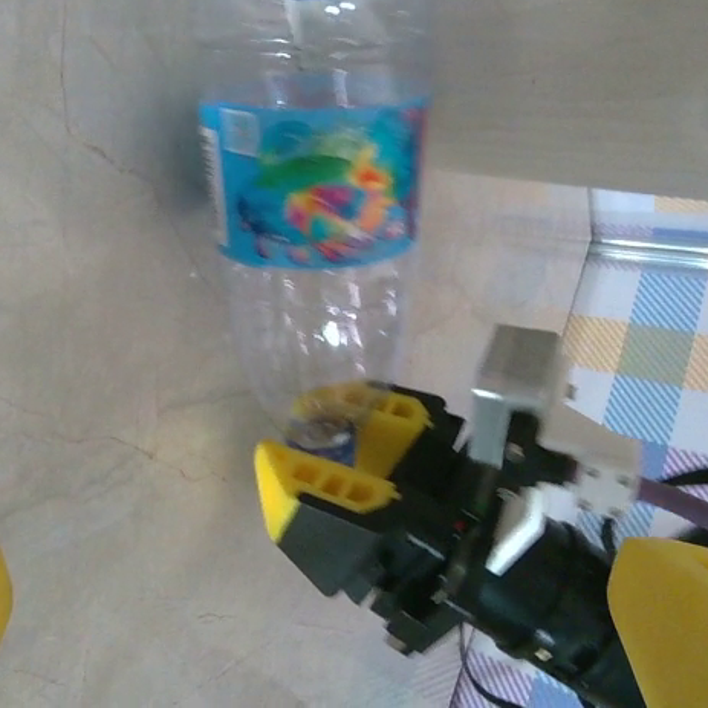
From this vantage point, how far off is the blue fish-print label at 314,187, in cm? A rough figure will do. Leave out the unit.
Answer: 17
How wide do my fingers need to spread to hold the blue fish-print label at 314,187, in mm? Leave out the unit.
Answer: 62
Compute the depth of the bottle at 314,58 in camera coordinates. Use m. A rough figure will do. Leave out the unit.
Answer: 0.16
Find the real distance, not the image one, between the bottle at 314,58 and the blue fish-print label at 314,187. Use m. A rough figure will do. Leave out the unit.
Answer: 0.04
